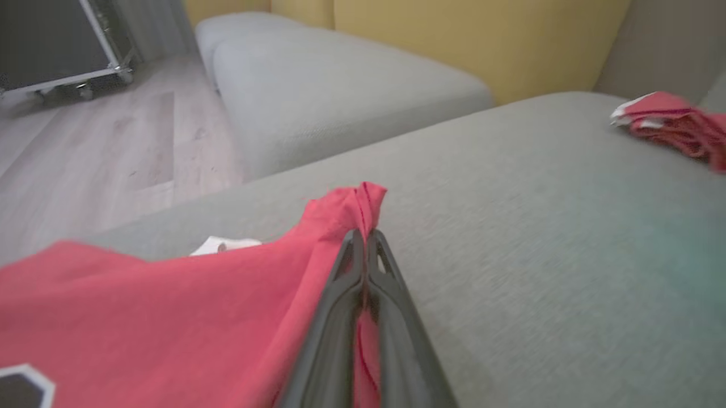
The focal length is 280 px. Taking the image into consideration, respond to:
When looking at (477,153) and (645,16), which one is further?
(645,16)

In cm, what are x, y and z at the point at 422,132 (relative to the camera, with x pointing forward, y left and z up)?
(38.4, -8.1, 11.7)

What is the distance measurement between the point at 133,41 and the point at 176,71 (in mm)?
777

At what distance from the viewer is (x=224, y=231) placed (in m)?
0.241

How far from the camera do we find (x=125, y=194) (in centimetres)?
93.1

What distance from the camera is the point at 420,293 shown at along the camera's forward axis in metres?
0.179

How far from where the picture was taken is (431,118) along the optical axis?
57.6cm

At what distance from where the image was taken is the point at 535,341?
0.154 meters

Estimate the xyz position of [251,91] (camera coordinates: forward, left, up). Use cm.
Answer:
(62.8, 25.6, 28.7)

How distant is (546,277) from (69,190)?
1445 mm

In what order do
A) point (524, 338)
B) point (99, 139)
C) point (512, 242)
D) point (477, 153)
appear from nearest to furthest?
point (524, 338)
point (512, 242)
point (477, 153)
point (99, 139)

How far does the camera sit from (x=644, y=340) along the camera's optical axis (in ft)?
0.501

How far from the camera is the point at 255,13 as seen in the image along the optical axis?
1.874 meters

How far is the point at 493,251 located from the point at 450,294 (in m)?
0.052

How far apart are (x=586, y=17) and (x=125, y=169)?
150.6 cm

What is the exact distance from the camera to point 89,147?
122.2cm

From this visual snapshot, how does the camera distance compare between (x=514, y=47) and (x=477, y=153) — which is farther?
(x=514, y=47)

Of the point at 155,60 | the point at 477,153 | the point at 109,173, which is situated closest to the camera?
the point at 477,153

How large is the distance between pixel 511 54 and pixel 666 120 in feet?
1.365

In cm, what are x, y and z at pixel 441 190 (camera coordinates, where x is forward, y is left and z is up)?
(26.0, -7.3, 2.5)

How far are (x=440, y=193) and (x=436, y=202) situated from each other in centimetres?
1.4

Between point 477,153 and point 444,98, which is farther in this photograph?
point 444,98

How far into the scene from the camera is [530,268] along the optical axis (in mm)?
189
